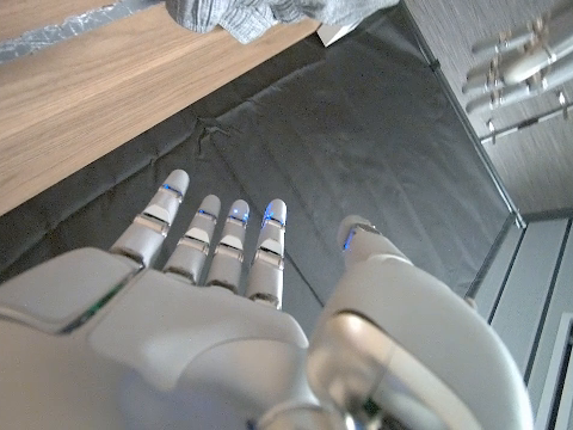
How far is it from the surface at column 462, row 23 over to the surface at column 550, row 358? Tell me briefly.
Answer:
~5.1 ft
How far is it from the surface at column 474, row 38 over to the surface at column 331, row 229? Tell me briefly.
Answer:
~5.4 ft
How far is it from the surface at column 466, row 217 over to the surface at column 536, row 348? Tell me briefly.
Answer:
~2.8 ft
i need the depth for the surface at column 550, row 358
Tell me briefly.
Answer:
Around 4.2 ft.
What distance is the surface at column 462, row 23 from the camera at? Tell me briefly.
Answer:
The surface at column 462, row 23 sits about 5.4 ft away.
Which is the far one, the surface at column 531, row 326 or the surface at column 474, row 38? Tell me briefly.
Answer:
The surface at column 474, row 38 is more distant.
